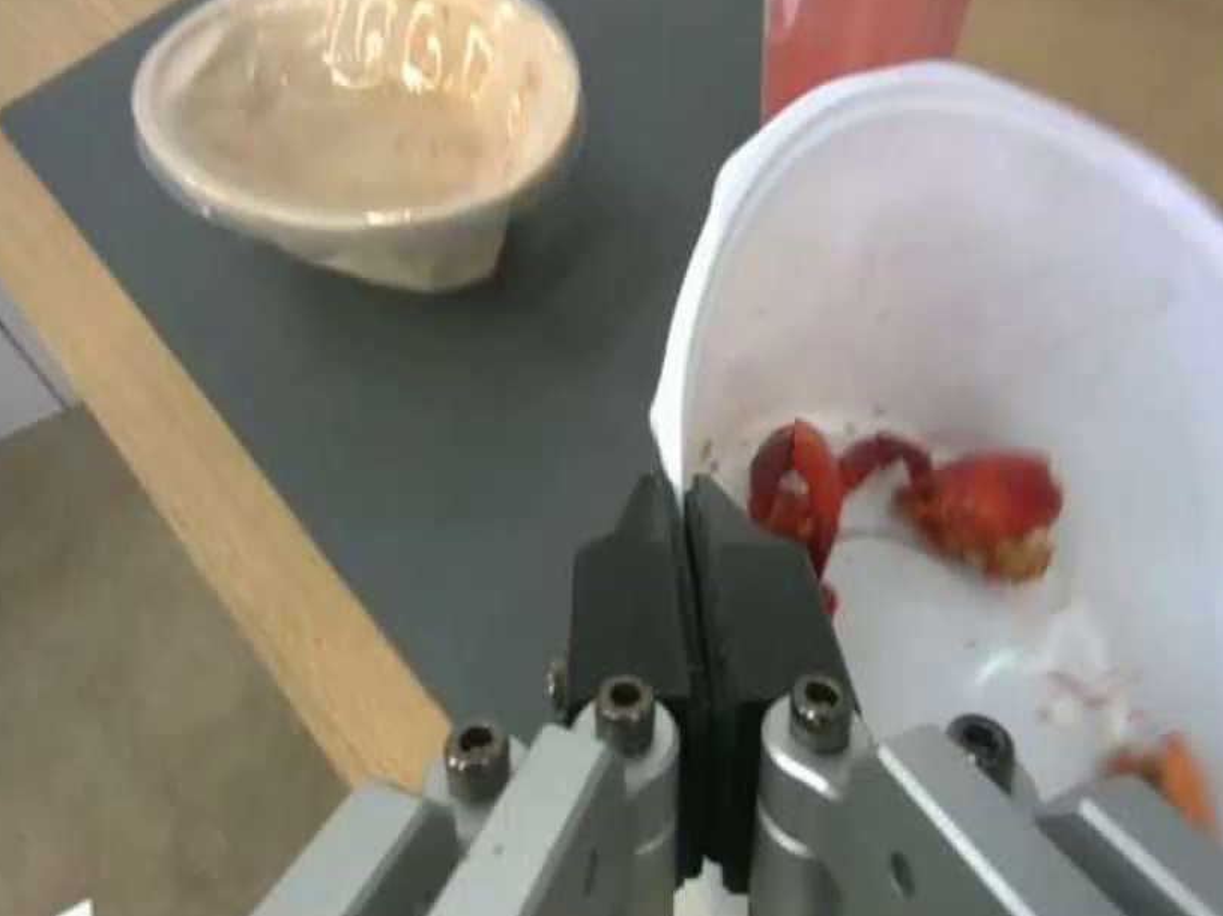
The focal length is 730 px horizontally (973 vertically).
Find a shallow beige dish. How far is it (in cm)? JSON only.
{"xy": [361, 126], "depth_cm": 38.1}
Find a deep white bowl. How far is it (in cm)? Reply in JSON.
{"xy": [1096, 367], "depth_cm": 20.9}
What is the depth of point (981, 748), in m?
0.088
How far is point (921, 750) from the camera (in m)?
0.077
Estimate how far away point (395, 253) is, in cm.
31.7
